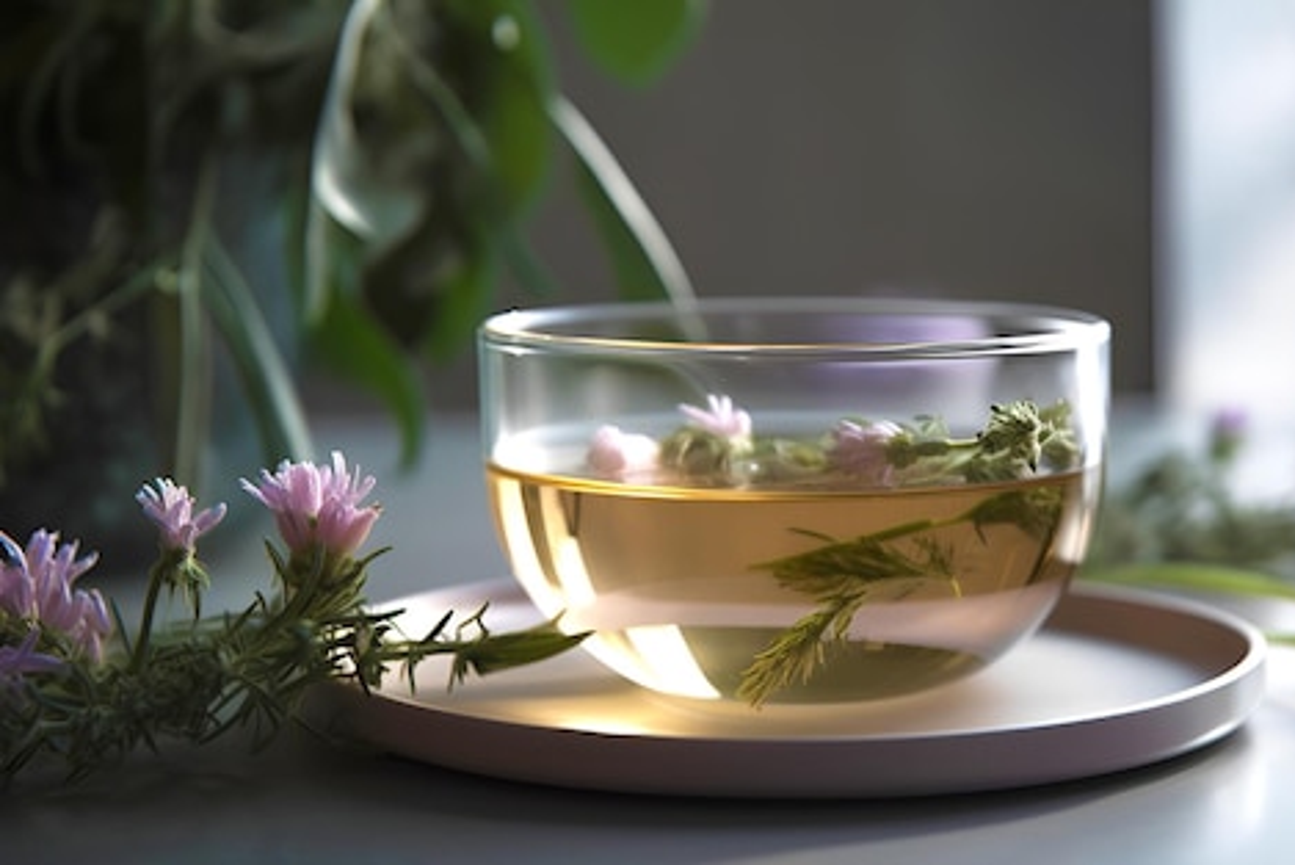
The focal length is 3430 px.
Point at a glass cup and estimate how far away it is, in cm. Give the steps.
Location: (796, 482)
Edges: (492, 482), (1100, 482)
Apparent size = 1100 - 492 = 608 px
Actual size ≈ 9.7 cm
Depth = focal length · actual size / apparent size = 3430 · 9.7 / 608 = 54.7 cm
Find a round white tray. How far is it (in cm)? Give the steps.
Location: (826, 750)
Edges: (305, 717), (1257, 700)
Apparent size = √((1257 - 305)² + (717 - 700)²) = 952 px
Actual size ≈ 15.2 cm
Depth = focal length · actual size / apparent size = 3430 · 15.2 / 952 = 54.8 cm
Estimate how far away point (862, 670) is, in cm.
54.6
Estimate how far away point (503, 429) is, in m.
0.572
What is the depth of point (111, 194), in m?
0.733
